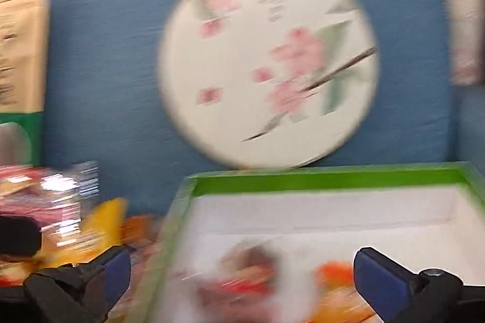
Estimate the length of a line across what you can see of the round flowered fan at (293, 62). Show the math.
True size ≈ 20.7 cm
Edges: (158, 62), (377, 62)
Size in the image = 377 - 158 = 219 px
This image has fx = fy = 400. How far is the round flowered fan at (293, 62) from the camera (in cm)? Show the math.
Depth = focal length · true size / size in the image = 400 · 20.7 / 219 = 37.8 cm
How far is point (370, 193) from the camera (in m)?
0.37
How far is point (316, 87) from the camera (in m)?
0.36
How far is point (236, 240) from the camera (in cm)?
38.6
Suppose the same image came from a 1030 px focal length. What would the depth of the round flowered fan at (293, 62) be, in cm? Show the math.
Depth = focal length · true size / size in the image = 1030 · 20.7 / 219 = 97.4 cm
